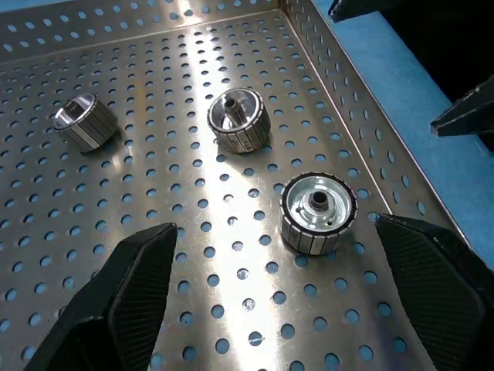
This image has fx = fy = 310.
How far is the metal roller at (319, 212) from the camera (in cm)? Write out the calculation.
Real span ≈ 4.0 cm
Endpoints: (319, 172), (319, 254)
Span in the image = 254 - 172 = 82 px
Depth = focal length * real span / span in the image = 310 * 4.0 / 82 = 15.1 cm
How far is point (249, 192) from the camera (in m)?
0.18
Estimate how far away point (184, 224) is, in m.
0.17
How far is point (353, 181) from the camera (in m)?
0.18
